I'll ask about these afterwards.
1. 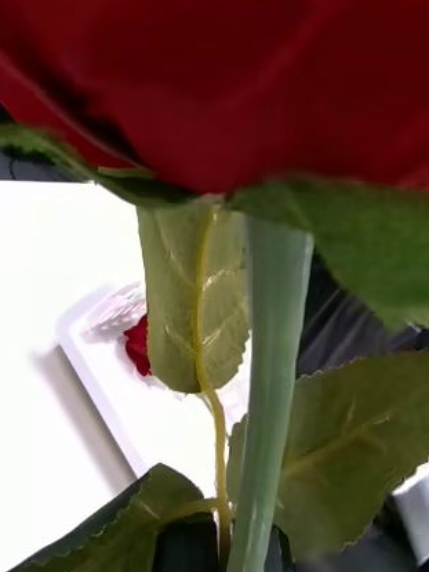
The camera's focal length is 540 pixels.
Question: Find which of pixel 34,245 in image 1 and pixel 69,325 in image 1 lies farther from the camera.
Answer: pixel 34,245 in image 1

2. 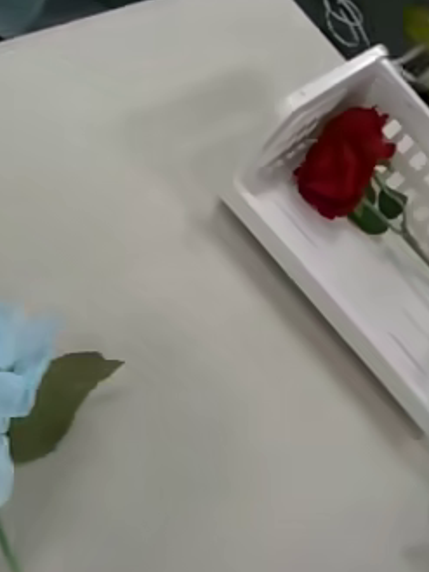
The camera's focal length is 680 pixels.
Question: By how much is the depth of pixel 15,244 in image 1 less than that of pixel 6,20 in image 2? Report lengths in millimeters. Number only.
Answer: 876

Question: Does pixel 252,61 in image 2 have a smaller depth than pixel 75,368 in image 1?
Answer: No.

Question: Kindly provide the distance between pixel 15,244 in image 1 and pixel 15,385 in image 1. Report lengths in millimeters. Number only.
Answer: 198

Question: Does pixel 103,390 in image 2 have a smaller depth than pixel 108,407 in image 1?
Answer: Yes.

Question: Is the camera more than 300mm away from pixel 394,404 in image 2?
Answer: Yes.

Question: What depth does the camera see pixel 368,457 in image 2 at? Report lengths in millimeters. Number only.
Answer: 616

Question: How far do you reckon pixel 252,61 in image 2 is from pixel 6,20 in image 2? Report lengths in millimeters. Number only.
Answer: 965

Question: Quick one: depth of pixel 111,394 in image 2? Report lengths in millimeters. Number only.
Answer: 500

